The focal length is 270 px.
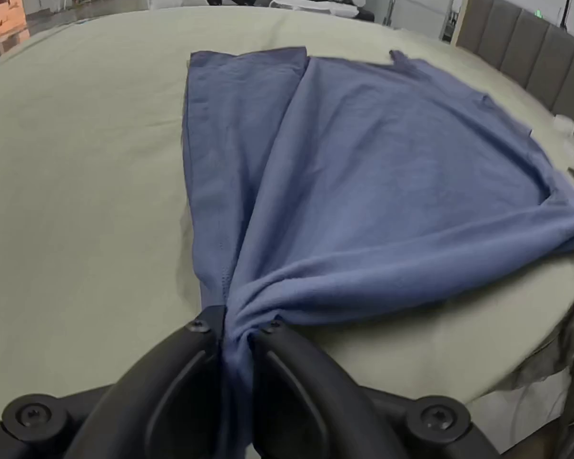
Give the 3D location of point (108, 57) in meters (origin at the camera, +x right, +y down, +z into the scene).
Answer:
(-0.312, -0.305, 0.341)

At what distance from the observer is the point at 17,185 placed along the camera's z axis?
0.516 feet

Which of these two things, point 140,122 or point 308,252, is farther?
point 140,122

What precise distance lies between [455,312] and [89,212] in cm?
27.3

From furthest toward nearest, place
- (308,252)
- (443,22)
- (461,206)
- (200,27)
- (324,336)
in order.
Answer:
(443,22) → (200,27) → (461,206) → (308,252) → (324,336)

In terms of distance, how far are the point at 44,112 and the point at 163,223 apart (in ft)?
0.875

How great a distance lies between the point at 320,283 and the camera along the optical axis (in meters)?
0.121

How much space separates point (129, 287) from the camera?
13.8 centimetres

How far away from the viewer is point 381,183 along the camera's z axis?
0.193 m

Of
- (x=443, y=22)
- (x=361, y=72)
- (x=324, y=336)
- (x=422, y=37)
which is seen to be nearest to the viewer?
(x=324, y=336)

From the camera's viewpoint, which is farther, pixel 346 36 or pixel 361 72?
pixel 346 36

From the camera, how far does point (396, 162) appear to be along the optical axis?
0.228 m

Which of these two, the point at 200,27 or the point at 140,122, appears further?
the point at 200,27

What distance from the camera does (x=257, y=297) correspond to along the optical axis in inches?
4.51

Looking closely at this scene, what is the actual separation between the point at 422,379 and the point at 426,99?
36.4 cm

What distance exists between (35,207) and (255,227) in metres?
0.181

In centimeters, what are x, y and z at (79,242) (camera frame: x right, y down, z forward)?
(-13.8, 1.3, 14.6)

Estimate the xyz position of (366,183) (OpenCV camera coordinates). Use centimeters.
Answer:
(5.8, -3.1, 18.8)

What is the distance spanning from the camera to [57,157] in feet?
0.606

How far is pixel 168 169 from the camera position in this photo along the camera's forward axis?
19.8 cm

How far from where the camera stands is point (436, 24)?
1976 millimetres

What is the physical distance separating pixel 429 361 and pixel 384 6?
392.6 centimetres

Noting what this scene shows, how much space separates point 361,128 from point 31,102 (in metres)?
0.447
